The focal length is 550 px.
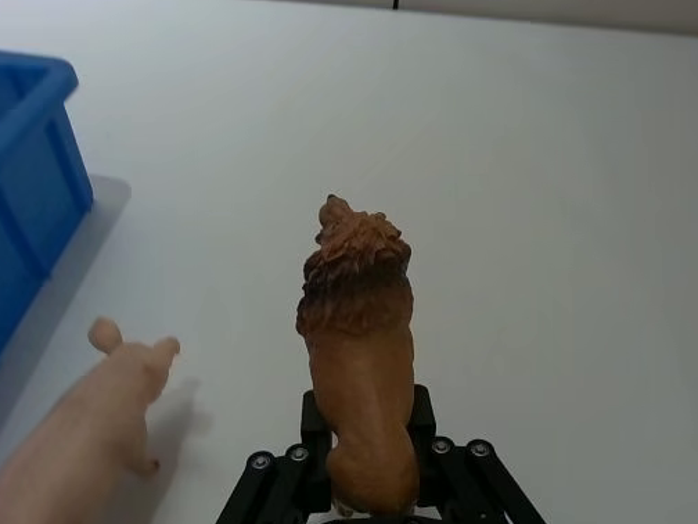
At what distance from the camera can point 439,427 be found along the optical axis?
0.686ft

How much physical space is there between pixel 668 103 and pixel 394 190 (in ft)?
0.78

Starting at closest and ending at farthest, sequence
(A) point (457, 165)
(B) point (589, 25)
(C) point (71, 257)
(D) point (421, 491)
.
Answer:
1. (D) point (421, 491)
2. (C) point (71, 257)
3. (A) point (457, 165)
4. (B) point (589, 25)

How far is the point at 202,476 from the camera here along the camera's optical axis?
192 millimetres

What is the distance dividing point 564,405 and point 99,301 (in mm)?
204

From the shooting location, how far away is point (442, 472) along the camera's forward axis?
0.14m

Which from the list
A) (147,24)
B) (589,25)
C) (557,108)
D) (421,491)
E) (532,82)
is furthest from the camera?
(589,25)

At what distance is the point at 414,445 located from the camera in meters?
0.14

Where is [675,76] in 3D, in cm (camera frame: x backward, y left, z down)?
(-42.4, -25.5, -14.5)

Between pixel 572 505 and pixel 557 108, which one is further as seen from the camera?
pixel 557 108

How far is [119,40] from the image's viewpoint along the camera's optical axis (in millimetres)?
413

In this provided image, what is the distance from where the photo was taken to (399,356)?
0.14 meters

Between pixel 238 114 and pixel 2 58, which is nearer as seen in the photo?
pixel 2 58

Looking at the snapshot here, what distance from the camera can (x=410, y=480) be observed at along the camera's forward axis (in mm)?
138

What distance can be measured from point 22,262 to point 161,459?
10.5 centimetres

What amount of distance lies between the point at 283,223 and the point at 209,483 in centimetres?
13.6

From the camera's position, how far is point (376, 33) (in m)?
0.45

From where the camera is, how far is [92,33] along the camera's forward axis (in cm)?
41.9

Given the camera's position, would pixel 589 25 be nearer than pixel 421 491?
No

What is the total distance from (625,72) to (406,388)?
38.8 centimetres

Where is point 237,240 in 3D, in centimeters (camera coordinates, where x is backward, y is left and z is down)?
(-27.4, 5.6, -1.1)

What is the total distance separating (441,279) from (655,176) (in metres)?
0.17

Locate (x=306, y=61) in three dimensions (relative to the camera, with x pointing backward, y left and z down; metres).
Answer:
(-0.407, 0.032, -0.149)
